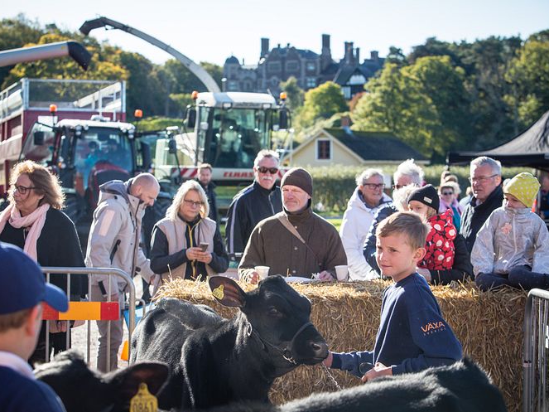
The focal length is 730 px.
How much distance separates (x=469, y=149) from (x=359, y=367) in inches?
3070

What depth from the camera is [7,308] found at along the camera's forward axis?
6.71 feet

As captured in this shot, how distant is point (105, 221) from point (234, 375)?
3009 mm

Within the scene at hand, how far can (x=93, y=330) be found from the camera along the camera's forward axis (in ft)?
34.4

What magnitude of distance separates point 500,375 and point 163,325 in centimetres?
268

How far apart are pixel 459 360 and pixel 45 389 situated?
7.38ft

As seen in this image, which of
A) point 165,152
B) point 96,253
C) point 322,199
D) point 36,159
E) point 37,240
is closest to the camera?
point 37,240

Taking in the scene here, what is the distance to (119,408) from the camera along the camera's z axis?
8.55 feet

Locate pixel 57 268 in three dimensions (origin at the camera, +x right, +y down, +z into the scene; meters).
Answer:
(-1.60, 0.46, 5.38)

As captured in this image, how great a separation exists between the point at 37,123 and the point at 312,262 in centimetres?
1171

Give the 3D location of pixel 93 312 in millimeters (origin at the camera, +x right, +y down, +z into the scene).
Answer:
(-1324, 784, 5361)

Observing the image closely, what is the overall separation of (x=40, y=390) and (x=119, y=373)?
0.59m

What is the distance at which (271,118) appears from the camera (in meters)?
21.4

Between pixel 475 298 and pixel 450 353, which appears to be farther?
pixel 475 298

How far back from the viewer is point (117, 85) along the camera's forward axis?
21001 mm

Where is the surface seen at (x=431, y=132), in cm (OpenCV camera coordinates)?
(1654, -779, 7774)

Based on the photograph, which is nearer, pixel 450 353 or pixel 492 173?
pixel 450 353

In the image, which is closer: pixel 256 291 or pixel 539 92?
pixel 256 291

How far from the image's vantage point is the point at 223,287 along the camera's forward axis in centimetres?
447

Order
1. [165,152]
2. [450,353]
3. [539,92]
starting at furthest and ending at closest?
[539,92] → [165,152] → [450,353]

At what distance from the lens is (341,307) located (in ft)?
18.6

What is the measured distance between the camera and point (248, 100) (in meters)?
21.5

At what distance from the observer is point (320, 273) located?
6.20 meters
